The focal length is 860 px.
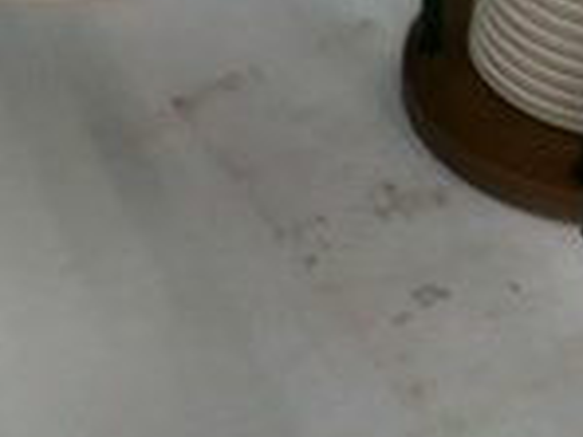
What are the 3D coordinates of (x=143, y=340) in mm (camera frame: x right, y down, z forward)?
(-37, 30, 210)

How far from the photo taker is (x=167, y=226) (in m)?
0.233

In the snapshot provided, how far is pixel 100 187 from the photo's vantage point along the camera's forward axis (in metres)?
0.243

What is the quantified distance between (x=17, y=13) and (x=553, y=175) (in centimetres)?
19.1

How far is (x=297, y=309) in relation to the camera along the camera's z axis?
0.215m

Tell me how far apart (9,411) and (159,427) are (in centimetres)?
3.6

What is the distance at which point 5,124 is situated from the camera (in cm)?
26.1

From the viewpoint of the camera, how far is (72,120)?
0.855ft

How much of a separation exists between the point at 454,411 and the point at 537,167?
6.9 centimetres

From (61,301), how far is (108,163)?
4.9 cm

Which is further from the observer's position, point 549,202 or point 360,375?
point 549,202

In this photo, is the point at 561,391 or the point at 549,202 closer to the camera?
the point at 561,391

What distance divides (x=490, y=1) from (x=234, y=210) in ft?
0.294

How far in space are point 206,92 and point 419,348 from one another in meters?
0.107

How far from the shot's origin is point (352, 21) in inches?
11.31

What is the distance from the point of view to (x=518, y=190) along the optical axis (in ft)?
0.750

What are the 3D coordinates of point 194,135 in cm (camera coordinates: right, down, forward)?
(-2.9, -2.5, 25.5)

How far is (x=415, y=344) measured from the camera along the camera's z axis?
208 millimetres

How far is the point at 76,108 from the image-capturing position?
26.4 cm

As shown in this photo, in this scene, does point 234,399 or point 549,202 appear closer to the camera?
point 234,399

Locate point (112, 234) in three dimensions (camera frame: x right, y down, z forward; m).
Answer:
(-0.049, 0.004, 0.231)
